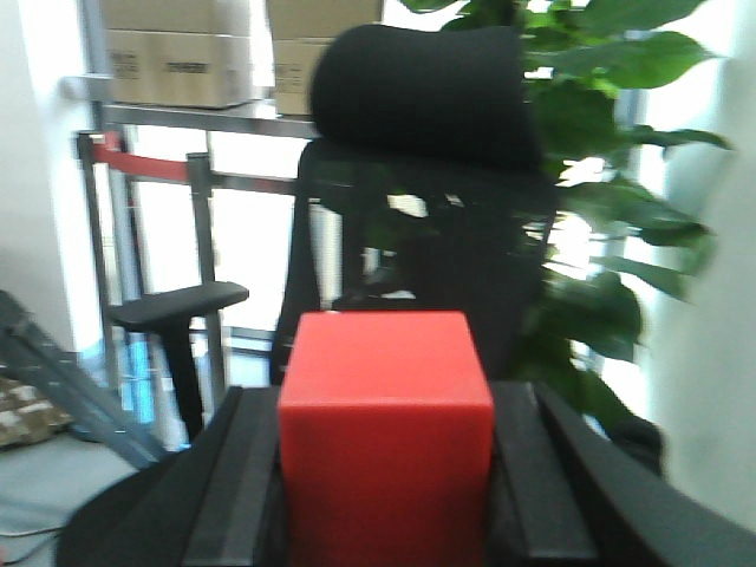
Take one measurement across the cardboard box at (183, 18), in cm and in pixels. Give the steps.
True span ≈ 35.4 cm
Edges: (103, 18), (249, 18)
Apparent span = 249 - 103 = 146 px
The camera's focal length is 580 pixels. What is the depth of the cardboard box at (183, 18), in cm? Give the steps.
Depth = focal length × true span / apparent span = 580 × 35.4 / 146 = 140.6 cm
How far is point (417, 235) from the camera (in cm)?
97.2
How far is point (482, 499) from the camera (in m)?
0.087
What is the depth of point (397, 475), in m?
0.084
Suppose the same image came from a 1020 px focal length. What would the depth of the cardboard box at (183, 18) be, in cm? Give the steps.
Depth = focal length × true span / apparent span = 1020 × 35.4 / 146 = 247.3 cm
